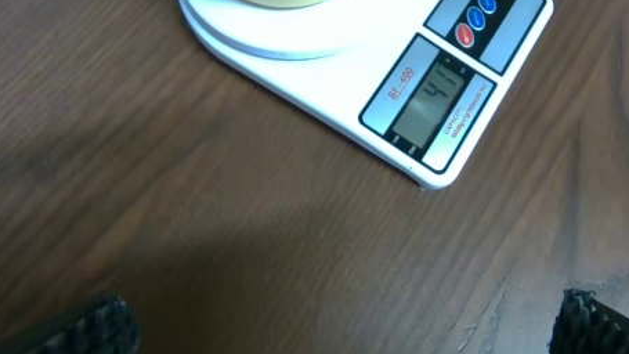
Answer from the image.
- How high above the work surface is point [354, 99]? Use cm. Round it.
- It's 2 centimetres up.
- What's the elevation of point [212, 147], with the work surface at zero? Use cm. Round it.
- Its height is 0 centimetres.
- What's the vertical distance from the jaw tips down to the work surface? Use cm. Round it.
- The tips are 14 centimetres up.
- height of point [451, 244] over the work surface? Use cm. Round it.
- Its height is 0 centimetres.
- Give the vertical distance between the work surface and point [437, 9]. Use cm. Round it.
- It's 2 centimetres up.
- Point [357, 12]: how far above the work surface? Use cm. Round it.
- It's 3 centimetres up.
